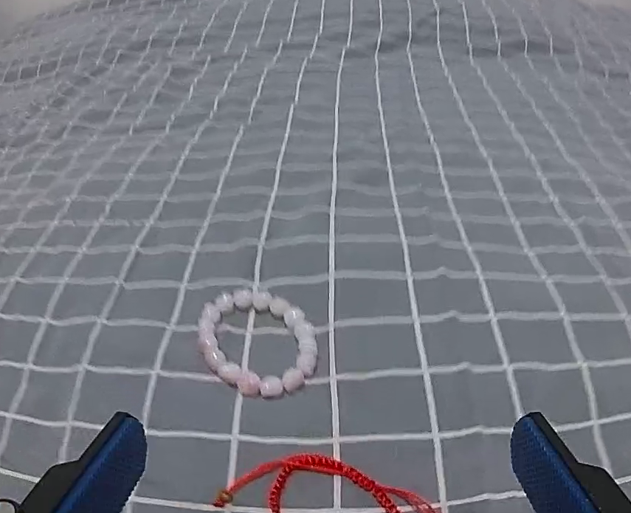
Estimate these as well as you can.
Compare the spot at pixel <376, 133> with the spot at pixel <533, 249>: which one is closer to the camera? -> the spot at pixel <533, 249>
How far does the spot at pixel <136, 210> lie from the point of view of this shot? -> 36.8 cm
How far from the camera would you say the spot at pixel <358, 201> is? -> 35.9 cm
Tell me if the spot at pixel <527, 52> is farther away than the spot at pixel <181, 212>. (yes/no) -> yes
